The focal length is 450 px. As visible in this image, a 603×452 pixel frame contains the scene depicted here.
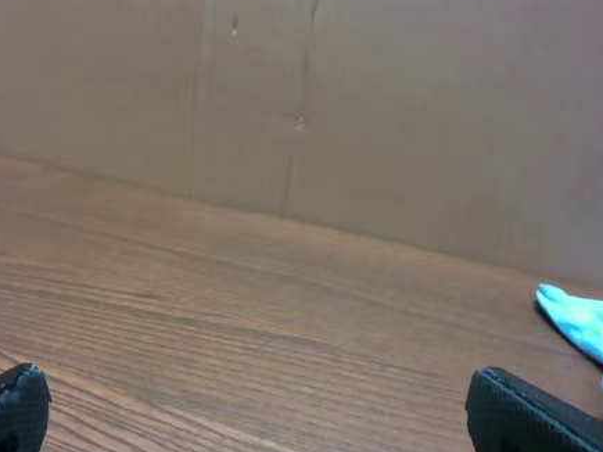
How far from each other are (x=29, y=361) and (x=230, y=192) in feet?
1.26

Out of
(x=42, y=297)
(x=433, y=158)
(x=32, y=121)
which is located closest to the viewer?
(x=42, y=297)

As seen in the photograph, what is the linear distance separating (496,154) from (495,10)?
162 millimetres

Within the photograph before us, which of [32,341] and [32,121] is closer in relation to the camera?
[32,341]

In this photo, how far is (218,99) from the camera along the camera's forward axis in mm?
614

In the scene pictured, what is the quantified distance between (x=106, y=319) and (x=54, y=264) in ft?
0.38

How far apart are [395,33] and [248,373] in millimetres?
420

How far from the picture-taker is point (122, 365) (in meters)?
0.34

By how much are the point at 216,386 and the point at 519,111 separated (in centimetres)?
45.7

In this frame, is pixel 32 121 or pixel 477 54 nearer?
pixel 477 54

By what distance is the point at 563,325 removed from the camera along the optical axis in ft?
1.60

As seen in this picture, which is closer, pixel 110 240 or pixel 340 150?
pixel 110 240

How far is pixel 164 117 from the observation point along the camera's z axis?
639 mm

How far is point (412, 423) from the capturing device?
1.130 feet

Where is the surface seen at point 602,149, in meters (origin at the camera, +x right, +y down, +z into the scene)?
(0.340, -0.088, 0.545)

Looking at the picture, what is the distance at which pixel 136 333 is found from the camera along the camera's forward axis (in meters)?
0.38

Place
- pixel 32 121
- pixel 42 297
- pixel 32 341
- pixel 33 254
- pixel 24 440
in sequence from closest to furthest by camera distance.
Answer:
pixel 24 440, pixel 32 341, pixel 42 297, pixel 33 254, pixel 32 121

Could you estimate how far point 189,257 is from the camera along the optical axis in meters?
0.51

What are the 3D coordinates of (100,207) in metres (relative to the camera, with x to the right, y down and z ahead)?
(-0.277, -0.026, 0.595)

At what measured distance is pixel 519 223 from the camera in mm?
595

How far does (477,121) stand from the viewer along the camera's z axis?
0.56 metres

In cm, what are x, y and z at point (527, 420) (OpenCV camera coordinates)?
(3.8, 3.3, 7.9)

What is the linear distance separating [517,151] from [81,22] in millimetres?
610
